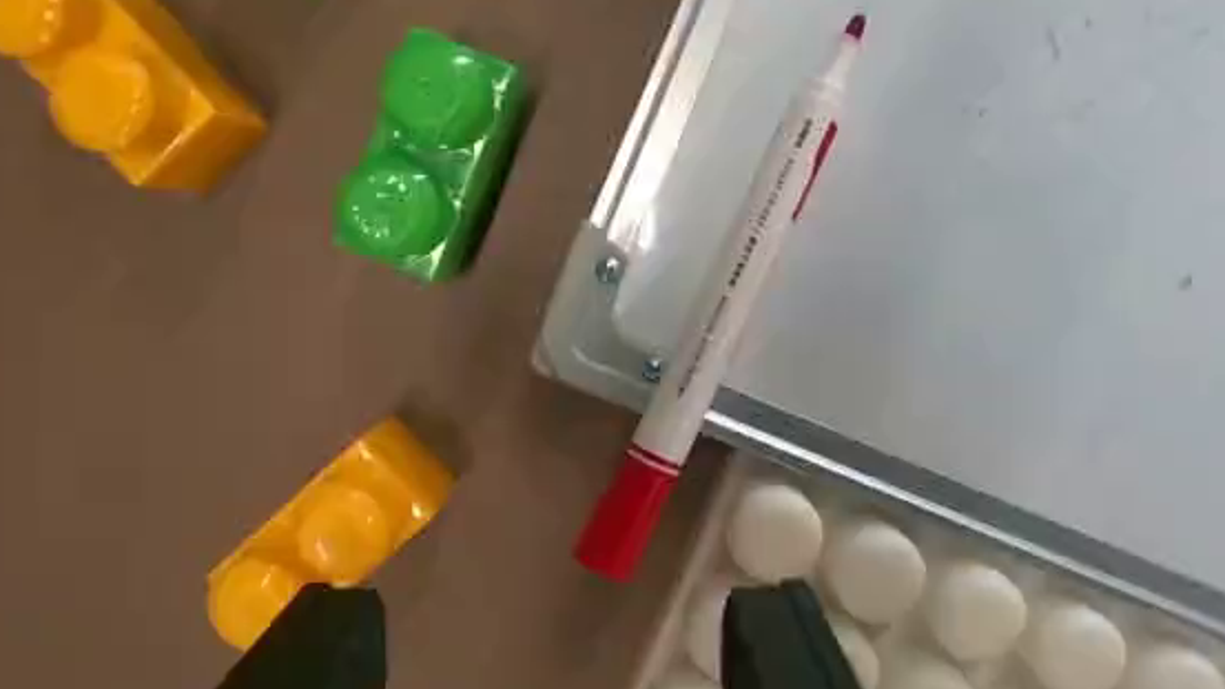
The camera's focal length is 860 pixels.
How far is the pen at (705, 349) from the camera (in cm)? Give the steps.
True size ≈ 16.4 cm
Edge pixels: (598, 572), (863, 23)
Size in the image = √((863 − 598)² + (572 − 23)²) = 610 px
Depth = focal length × true size / size in the image = 860 × 16.4 / 610 = 23.1 cm
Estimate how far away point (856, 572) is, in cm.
24.0
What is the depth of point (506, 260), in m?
0.27
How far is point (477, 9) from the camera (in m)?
0.26
